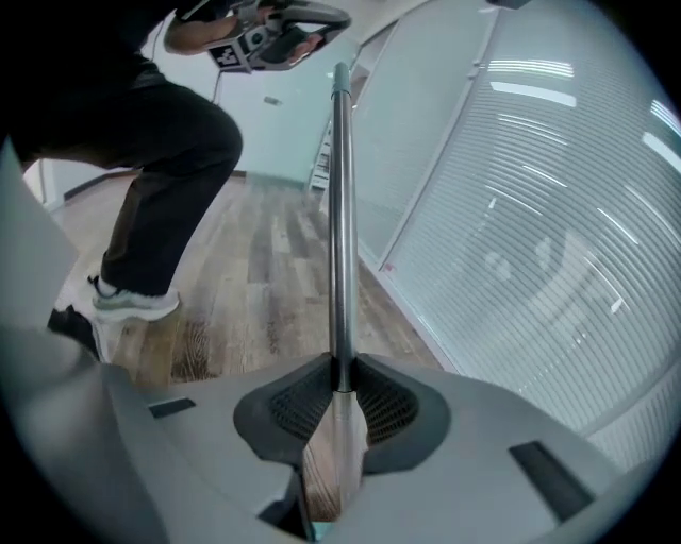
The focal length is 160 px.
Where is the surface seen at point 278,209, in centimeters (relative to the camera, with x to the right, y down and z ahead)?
(-49.4, -48.8, 113.5)

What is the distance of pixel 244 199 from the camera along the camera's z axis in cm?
110.1

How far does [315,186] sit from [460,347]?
2450 mm

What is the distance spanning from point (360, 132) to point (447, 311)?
1342 mm

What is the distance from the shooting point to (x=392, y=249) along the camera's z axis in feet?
2.518

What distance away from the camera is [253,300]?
1.521ft

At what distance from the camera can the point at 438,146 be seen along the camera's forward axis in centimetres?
50.9

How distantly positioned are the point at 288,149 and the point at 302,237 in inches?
64.58

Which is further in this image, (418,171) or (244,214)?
(244,214)

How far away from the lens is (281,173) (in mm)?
1835

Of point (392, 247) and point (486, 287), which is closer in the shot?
point (486, 287)

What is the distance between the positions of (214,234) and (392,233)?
0.875 m

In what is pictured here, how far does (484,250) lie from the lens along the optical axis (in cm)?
41.6

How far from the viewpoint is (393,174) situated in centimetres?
74.7

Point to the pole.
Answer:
[341, 213]

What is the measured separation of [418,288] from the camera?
64.2 centimetres

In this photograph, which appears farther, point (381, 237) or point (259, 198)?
point (259, 198)

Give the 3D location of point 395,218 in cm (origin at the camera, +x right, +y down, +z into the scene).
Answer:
(26.0, -27.3, 75.0)
